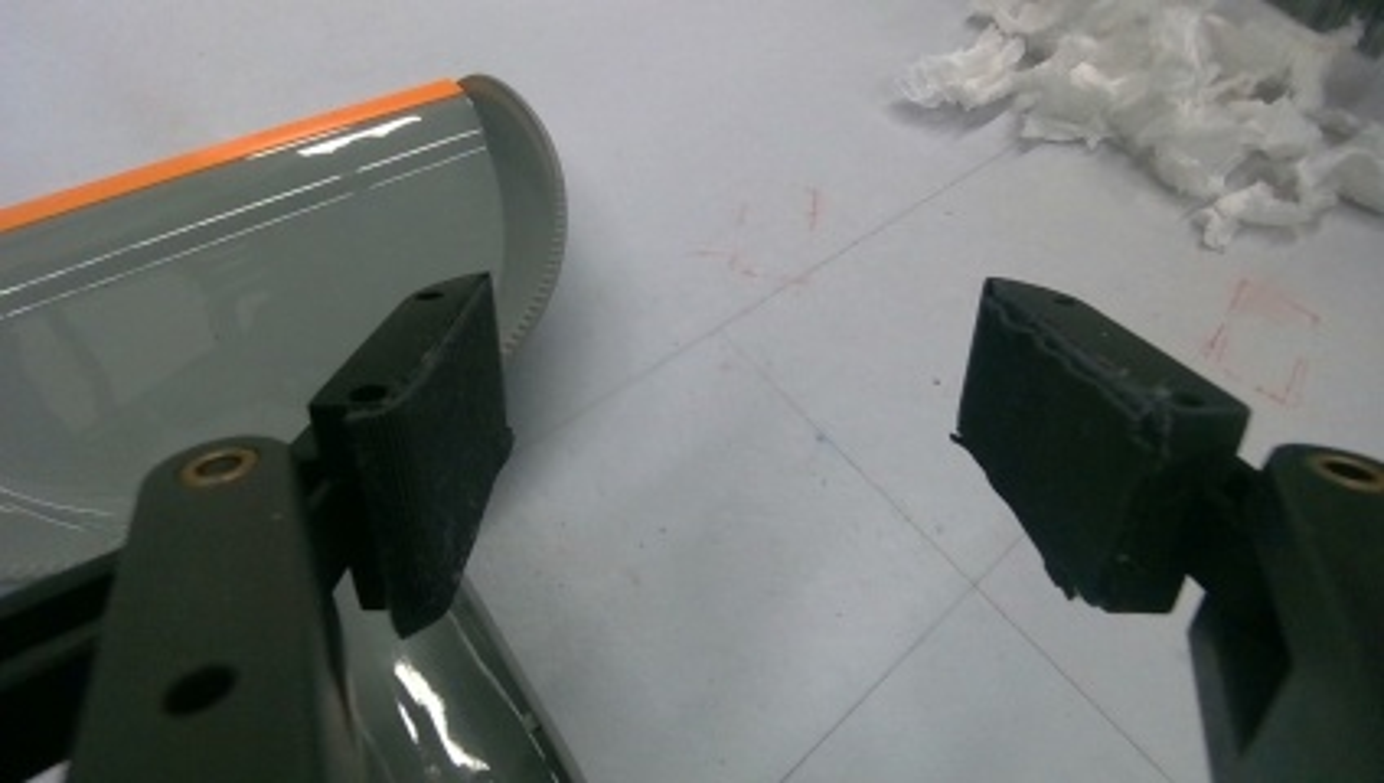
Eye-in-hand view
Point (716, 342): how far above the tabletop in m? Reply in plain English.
It's 0.000 m up.
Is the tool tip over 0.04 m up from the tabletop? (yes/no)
Yes.
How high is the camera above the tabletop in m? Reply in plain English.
The camera is at 0.158 m.
